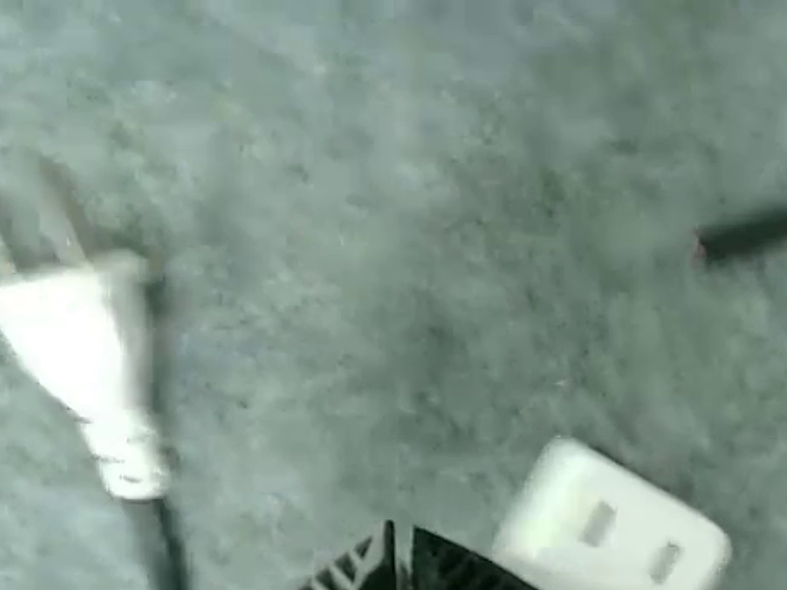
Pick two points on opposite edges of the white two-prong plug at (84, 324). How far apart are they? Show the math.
Real span: about 2.2 cm
Edge pixels: (27, 370), (150, 274)
Span in the image = sqrt((150 - 27)^2 + (370 - 274)^2) = 156 px
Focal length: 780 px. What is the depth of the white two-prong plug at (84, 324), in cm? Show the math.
Distance from the camera = focal length * real span / span in the image = 780 * 2.2 / 156 = 11.0 cm
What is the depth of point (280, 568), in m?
0.13
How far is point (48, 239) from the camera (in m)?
0.12
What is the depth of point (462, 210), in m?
0.12
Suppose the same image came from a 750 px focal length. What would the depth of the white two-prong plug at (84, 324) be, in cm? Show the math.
Distance from the camera = focal length * real span / span in the image = 750 * 2.2 / 156 = 10.6 cm
